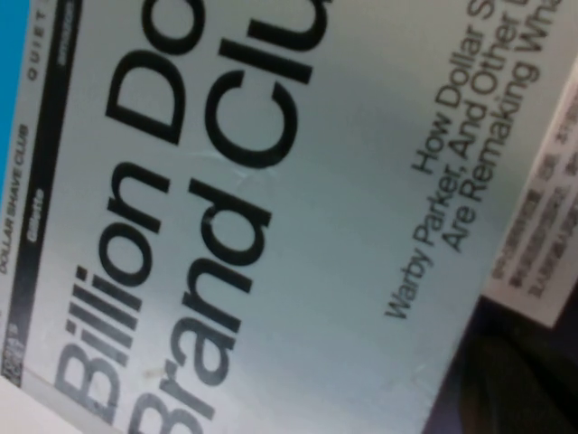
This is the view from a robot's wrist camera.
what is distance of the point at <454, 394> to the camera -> About 13.4 centimeters from the camera.
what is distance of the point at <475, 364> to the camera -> About 10.9 centimeters from the camera.
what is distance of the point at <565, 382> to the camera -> About 9.4 centimeters from the camera.
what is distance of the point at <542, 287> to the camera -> About 12.4 centimeters from the camera.
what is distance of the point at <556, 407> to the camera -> About 8.6 centimeters from the camera.
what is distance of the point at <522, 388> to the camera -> About 9.1 centimeters from the camera.
